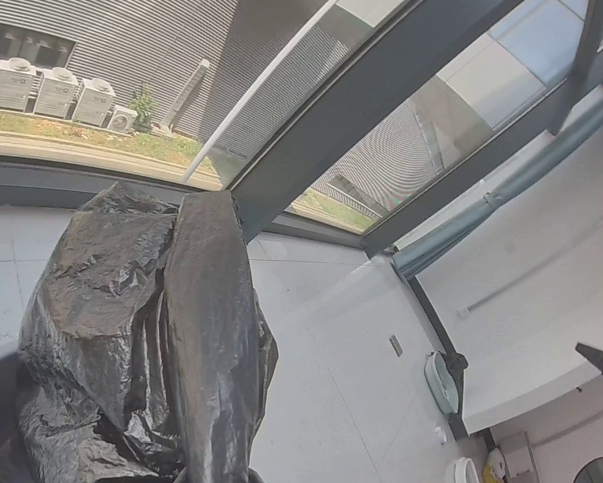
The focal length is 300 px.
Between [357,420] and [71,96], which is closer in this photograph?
[71,96]

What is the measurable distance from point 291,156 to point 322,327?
1.902 ft

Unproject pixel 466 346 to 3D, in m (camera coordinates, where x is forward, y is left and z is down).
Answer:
(2.702, -1.619, 0.902)

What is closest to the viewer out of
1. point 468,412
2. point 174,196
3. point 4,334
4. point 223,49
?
point 4,334

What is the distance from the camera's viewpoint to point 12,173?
415 mm

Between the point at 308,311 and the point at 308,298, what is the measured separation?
0.206 feet

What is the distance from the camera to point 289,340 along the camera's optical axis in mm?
848

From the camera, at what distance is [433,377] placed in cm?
176.0

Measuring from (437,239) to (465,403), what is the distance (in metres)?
1.341

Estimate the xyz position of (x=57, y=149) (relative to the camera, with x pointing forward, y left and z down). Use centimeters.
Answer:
(49.9, 48.8, -22.7)

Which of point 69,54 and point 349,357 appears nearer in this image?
point 69,54

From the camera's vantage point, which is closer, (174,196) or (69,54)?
(69,54)

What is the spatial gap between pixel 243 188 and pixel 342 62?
459 mm

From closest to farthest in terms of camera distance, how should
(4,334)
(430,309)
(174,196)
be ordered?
(4,334) < (174,196) < (430,309)

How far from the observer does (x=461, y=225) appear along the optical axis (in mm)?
2576

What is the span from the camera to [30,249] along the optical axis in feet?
1.317

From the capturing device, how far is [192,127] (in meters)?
0.696

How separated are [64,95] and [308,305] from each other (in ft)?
3.086

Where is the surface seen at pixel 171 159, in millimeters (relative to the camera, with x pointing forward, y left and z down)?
(733, 322, -224)

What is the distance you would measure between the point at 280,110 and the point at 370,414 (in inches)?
39.85

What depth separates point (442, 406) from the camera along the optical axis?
1.707m

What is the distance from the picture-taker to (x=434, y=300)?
9.535 feet

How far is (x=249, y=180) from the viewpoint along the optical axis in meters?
0.932
